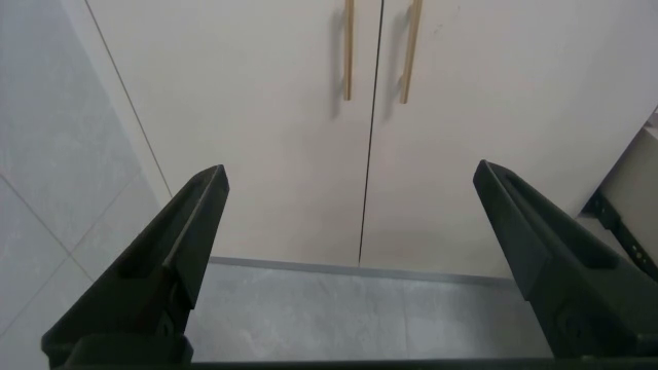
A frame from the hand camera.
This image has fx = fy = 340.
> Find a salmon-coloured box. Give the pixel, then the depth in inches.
I don't see any salmon-coloured box in this image.
